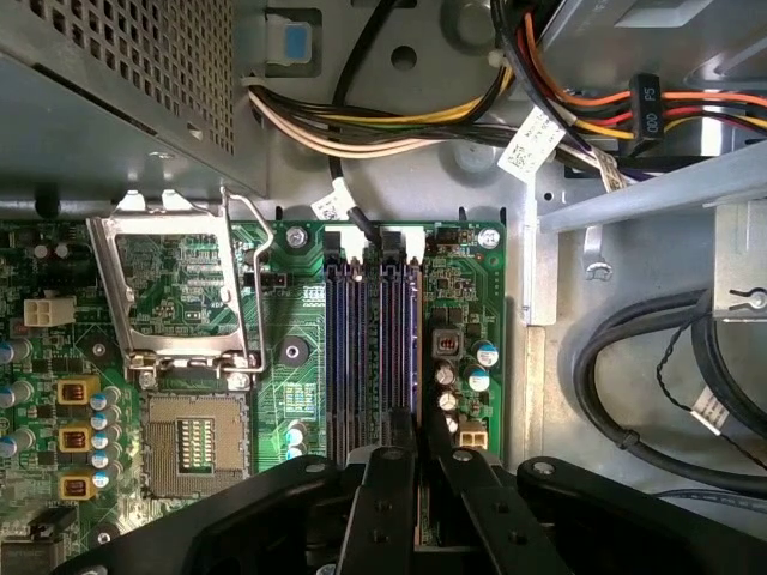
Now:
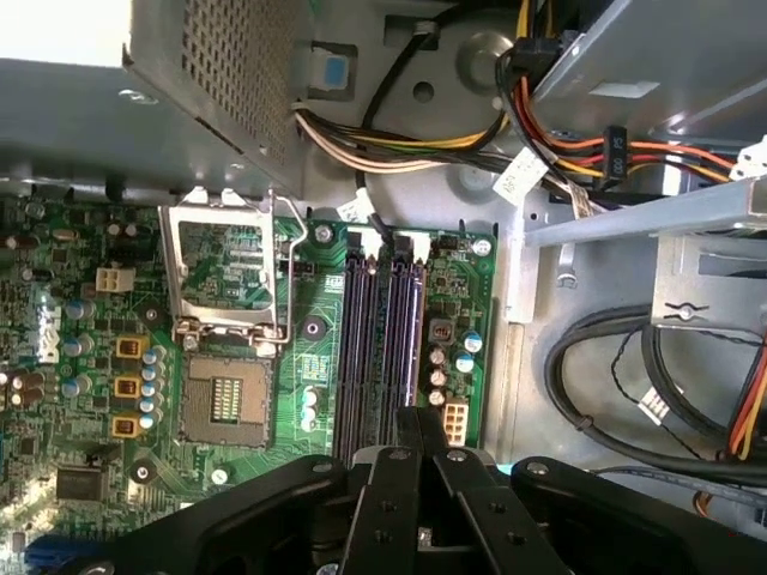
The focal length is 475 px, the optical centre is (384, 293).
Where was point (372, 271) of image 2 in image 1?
[357, 277]
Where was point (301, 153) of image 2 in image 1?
[263, 143]
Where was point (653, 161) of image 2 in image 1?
[694, 114]
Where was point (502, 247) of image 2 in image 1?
[513, 236]
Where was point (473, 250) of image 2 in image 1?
[479, 243]
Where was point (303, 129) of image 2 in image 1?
[261, 113]
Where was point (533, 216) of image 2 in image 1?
[548, 196]
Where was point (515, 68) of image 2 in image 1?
[517, 2]
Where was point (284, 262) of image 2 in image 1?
[250, 275]
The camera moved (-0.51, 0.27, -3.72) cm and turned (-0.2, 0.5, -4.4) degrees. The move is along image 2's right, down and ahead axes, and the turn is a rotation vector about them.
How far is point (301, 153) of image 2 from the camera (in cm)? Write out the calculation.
In image 1: (263, 143)
Lens distortion: small
With the camera's turn undone = (263, 143) rotated by (0.2, -0.5, 4.4) degrees = (270, 132)
Parallax in x = 270 − 301 = -31 px
Pixels from centre = 270 − 384 = -114 px
Depth = (focal length × move right − pixels from centre × move ahead) / parallax = (475 × (-0.51) − (-114) × (-3.72)) / (-31) = (-242.25 − 424.08) / (-31) = -666.33 / (-31) = 21.5 cm
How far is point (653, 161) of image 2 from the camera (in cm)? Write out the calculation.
In image 1: (694, 114)
Lens distortion: small
With the camera's turn undone = (694, 114) rotated by (0.2, -0.5, 4.4) degrees = (701, 137)
Parallax in x = 701 − 653 = 48 px
Pixels from centre = 701 − 384 = 317 px
Depth = (focal length × move right − pixels from centre × move ahead) / parallax = (475 × (-0.51) − 317 × (-3.72)) / 48 = (-242.25 − (-1179.24)) / 48 = 936.99 / 48 = 19.5 cm
